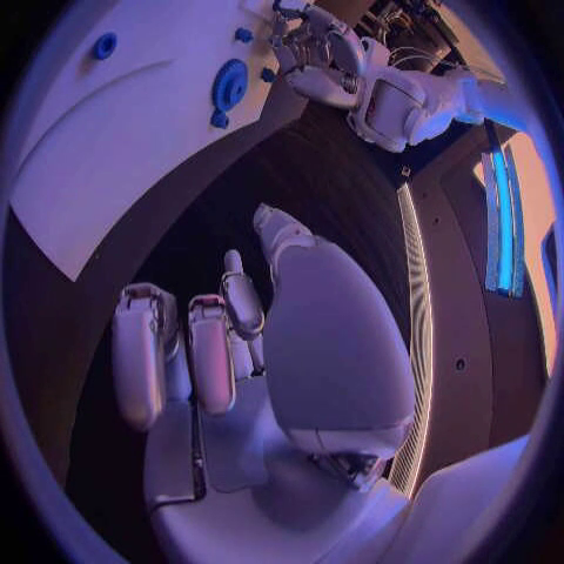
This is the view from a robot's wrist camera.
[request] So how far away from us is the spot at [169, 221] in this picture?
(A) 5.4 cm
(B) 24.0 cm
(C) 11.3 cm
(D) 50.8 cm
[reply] B
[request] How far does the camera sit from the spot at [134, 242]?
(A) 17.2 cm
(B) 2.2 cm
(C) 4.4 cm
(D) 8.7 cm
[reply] A
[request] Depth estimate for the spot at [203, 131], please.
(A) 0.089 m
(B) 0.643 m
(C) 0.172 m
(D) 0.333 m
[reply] C
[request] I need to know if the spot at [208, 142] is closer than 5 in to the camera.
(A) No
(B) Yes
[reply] A
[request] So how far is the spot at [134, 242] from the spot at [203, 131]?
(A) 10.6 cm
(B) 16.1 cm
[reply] B
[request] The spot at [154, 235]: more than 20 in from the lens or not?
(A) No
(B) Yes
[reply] A
